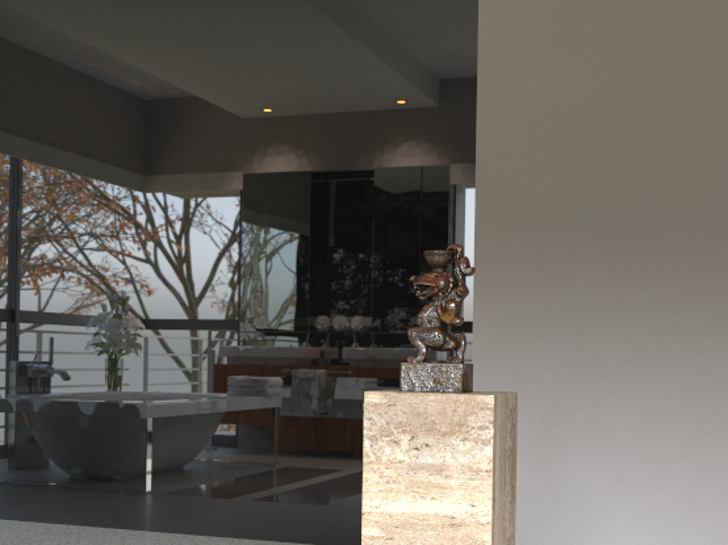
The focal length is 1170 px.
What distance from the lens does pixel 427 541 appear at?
2.80 m

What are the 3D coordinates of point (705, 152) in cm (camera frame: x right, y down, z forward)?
(125, -44, 439)

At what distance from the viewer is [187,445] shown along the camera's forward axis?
16.3 feet

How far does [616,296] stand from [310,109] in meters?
1.48

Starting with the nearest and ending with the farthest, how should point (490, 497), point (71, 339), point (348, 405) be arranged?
point (490, 497) < point (348, 405) < point (71, 339)

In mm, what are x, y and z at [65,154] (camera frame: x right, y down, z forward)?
(-1356, -536, 5279)

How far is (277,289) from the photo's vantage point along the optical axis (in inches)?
193

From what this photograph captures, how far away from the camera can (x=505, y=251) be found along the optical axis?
15.1 feet

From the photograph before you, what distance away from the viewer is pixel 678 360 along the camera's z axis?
4362 millimetres

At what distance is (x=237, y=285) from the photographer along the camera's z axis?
16.3 ft

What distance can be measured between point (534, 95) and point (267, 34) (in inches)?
46.4

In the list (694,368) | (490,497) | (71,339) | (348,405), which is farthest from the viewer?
(71,339)

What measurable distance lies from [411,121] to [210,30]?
1.01m

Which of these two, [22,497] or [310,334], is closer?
[310,334]

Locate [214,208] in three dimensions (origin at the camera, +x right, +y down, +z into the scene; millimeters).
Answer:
(-642, -276, 5018)

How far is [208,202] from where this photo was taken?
16.5ft

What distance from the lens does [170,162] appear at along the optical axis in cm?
510

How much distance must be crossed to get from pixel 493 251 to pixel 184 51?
1.64 meters

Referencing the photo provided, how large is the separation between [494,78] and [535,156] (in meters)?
0.36

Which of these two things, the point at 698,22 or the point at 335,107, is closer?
the point at 698,22

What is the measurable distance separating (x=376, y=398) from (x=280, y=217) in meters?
2.16

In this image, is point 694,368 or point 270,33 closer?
point 694,368

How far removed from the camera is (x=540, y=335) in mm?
4532
